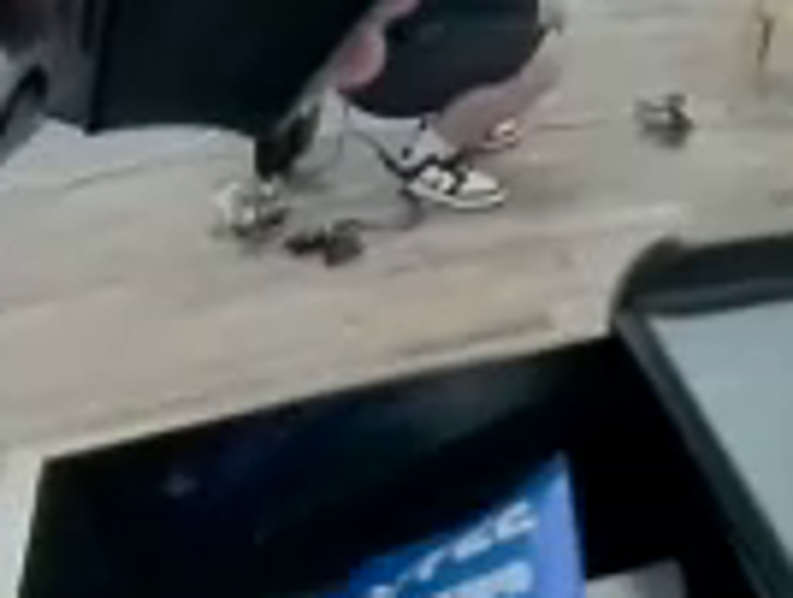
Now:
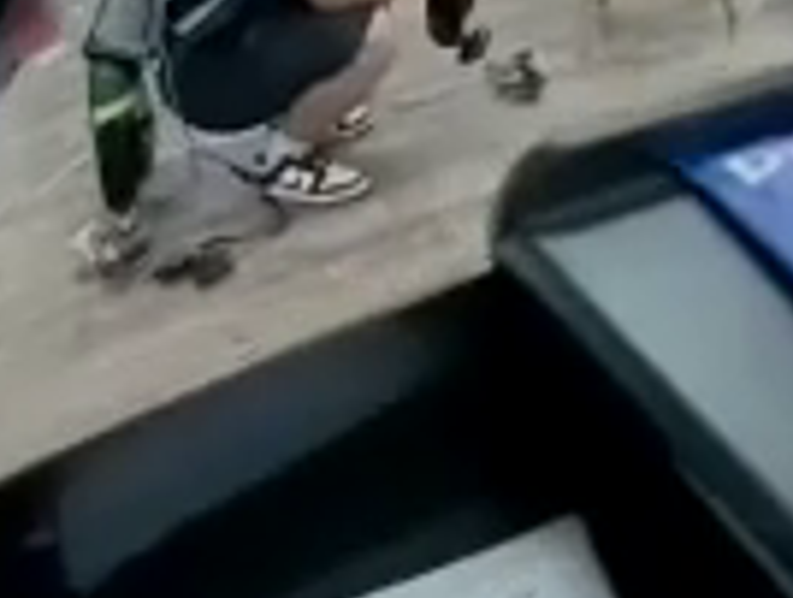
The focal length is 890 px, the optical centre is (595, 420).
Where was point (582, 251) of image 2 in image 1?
[687, 337]
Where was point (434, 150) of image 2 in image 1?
[572, 175]
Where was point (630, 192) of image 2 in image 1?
[740, 289]
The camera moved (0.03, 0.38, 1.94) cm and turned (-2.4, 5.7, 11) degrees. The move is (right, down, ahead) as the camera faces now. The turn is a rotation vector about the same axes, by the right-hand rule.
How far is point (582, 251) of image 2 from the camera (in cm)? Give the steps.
Same point in image 1: (687, 337)
Lens distortion: small
With the camera's turn undone = (687, 337) rotated by (2.4, -5.7, -11) degrees = (578, 292)
Disparity in y = 292 - 251 = 41 px
Pixels from centre = 292 - 420 = -128 px
Depth = (focal length * move down - pixels from centre * move ahead) / disparity = (890 * 0.38 - (-128) * 1.94) / 41 = (338.2 - (-248.32)) / 41 = 586.52 / 41 = 14.3 cm
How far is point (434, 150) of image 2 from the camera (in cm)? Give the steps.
Same point in image 1: (572, 175)
Lens distortion: small
With the camera's turn undone = (572, 175) rotated by (2.4, -5.7, -11) degrees = (431, 150)
Disparity in x = 431 - 434 = -3 px, too small to triangulate
Estimated depth ~ 204.9 cm
